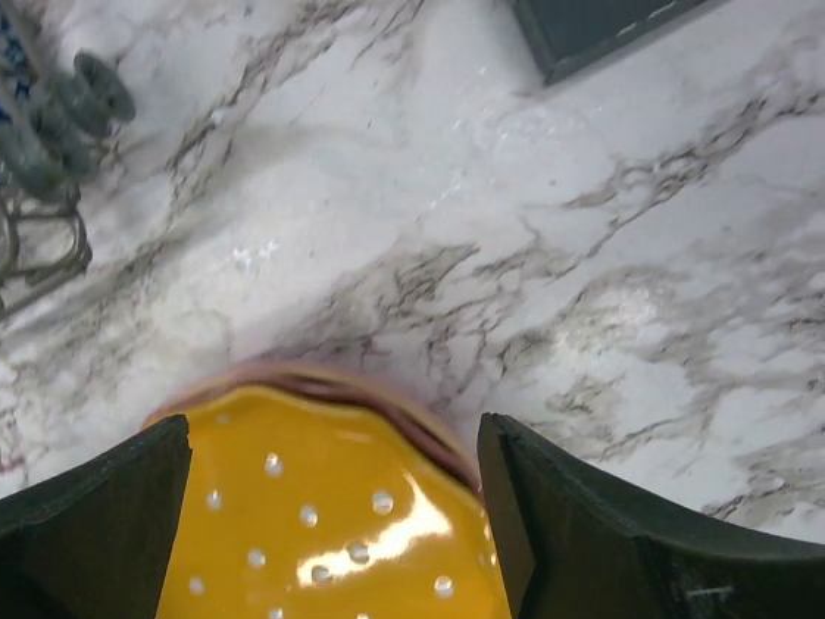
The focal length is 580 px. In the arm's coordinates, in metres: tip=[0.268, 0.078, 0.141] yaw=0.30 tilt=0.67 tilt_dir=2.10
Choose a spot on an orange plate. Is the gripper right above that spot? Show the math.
Orange plate: at (333, 577)
Going straight down, the gripper lands at: (396, 340)
Offset right in the picture ≈ -0.024 m
Offset up in the picture ≈ -0.102 m
Picture right, in the arm's axes = (cos(yaw), sin(yaw)) = (cos(0.30), sin(0.30)) = (0.955, 0.296)
Picture up, in the arm's axes = (-sin(yaw), cos(yaw)) = (-0.296, 0.955)
Move = offset right × picture right + offset up × picture up = -0.024 × (0.955, 0.296) + (-0.102) × (-0.296, 0.955) = (0.007, -0.105) m
Goal = tip + move = (0.268, 0.078) + (0.007, -0.105) = (0.275, -0.027) m
Distance to move = √(0.007² + (-0.105)²) = 0.105 m
Lined up (within 0.02 m)? 0.105 ≥ 0.02, so no
